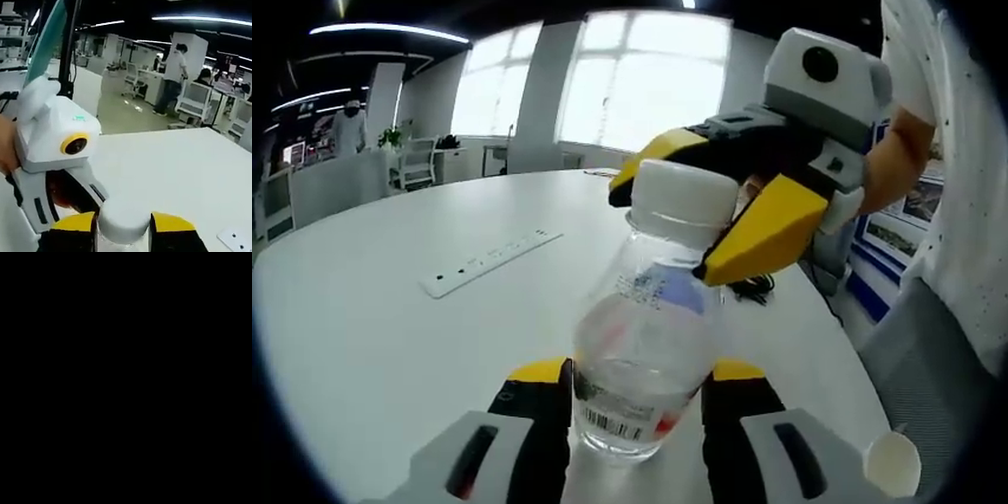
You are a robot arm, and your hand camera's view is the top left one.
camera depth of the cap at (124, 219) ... 0.10 metres
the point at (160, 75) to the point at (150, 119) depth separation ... 0.66 metres
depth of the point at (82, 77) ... 1.89 metres
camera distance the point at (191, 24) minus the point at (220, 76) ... 1.41 metres
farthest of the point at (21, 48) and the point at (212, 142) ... The point at (21, 48)
